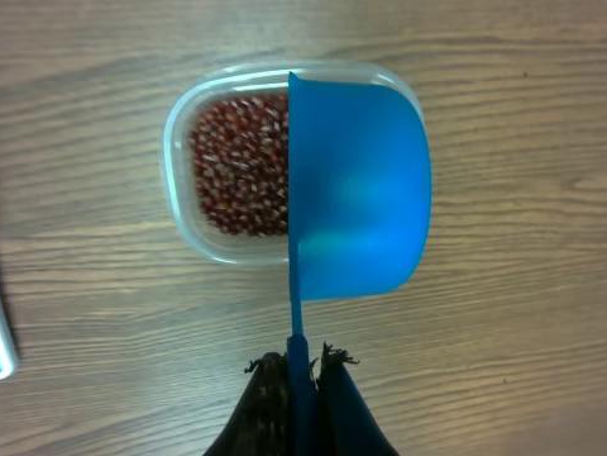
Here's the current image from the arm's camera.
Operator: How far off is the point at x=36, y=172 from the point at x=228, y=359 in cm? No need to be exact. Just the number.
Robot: 21
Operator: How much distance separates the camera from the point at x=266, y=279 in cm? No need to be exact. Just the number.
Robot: 34
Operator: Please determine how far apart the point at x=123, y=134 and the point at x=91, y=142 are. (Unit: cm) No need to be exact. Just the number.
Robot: 2
